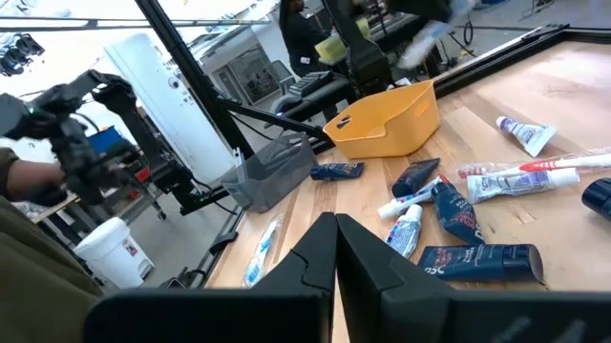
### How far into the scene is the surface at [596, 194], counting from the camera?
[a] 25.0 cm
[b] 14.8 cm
a

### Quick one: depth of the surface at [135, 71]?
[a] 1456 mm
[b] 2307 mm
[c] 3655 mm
c

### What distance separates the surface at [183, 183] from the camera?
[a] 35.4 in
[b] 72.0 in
a

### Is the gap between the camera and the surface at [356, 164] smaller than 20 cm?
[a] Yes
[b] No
b

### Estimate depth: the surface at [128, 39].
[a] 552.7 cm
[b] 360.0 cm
b

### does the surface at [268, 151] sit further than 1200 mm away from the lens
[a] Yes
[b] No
b

